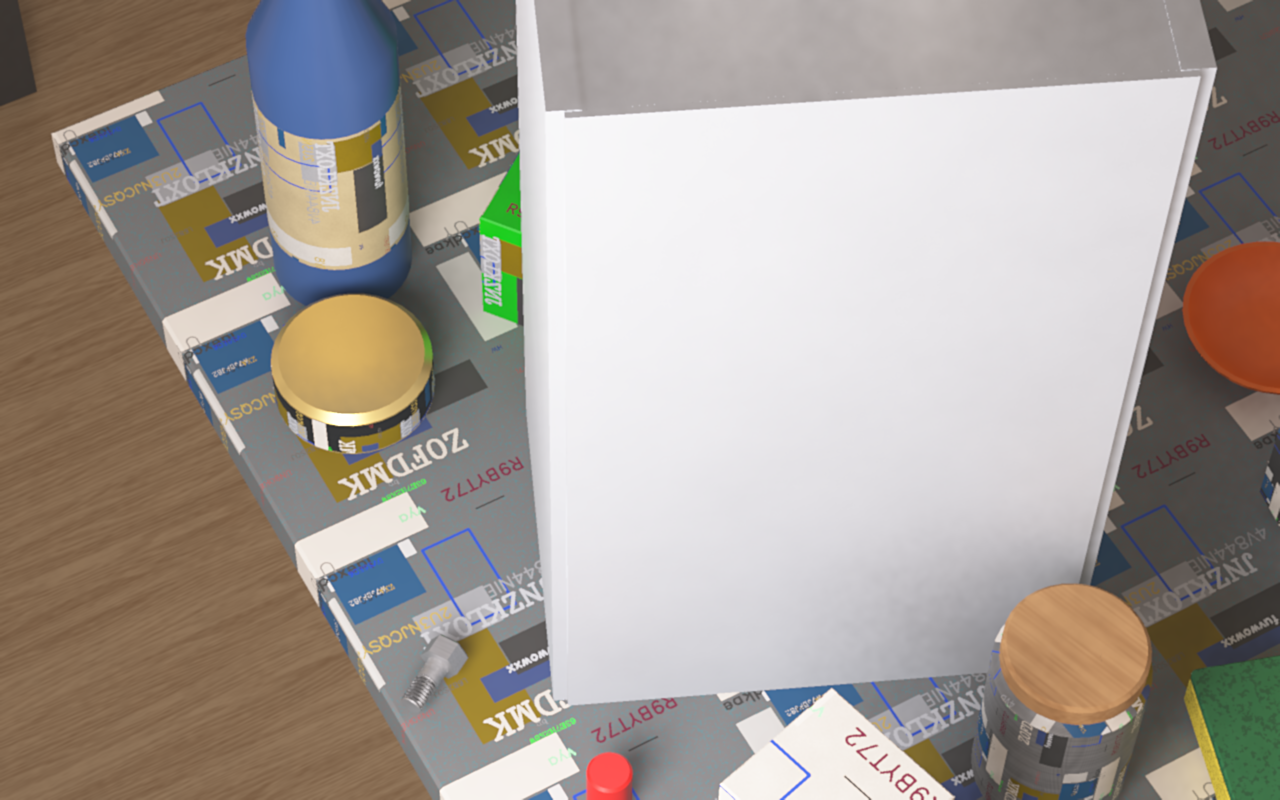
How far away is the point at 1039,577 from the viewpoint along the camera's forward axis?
160.1 cm

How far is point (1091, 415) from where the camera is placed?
1487 millimetres

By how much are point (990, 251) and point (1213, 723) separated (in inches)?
14.28

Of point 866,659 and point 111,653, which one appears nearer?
point 866,659

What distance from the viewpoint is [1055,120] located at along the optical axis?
4.289 feet

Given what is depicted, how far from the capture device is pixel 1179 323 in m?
1.799

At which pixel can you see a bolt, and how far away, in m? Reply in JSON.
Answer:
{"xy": [434, 670], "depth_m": 1.653}

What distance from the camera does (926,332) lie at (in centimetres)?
142.0

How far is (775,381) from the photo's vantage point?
1.440 metres

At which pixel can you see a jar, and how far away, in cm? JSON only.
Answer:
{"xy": [1063, 697], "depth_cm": 152.7}

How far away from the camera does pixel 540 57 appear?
1.293 metres

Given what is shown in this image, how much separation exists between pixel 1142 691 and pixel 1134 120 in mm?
345

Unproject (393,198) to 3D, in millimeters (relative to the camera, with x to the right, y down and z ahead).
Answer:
(-130, -106, 1740)

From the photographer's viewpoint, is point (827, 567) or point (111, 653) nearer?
point (827, 567)

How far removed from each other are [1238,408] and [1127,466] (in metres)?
0.073

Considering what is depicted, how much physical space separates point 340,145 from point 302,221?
0.070m

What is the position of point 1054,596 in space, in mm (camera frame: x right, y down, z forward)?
(195, 93, 1558)

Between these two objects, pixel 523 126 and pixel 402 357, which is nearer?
pixel 523 126

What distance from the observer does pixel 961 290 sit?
1397 millimetres
